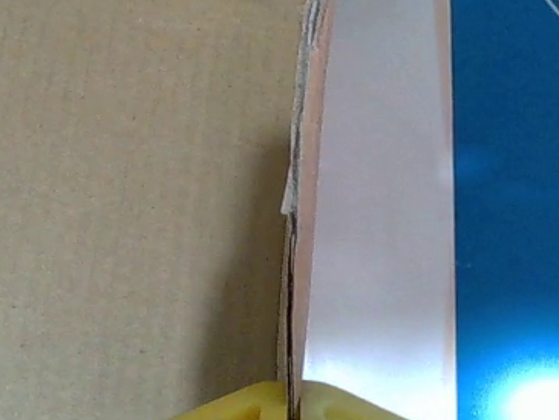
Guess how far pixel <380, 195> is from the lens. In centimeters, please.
45 centimeters
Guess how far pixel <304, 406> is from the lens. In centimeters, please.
8 centimeters
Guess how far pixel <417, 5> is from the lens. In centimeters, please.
44 centimeters
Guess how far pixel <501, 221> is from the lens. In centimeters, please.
41 centimeters
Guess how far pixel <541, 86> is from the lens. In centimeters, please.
40 centimeters
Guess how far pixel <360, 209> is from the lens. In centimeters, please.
45 centimeters
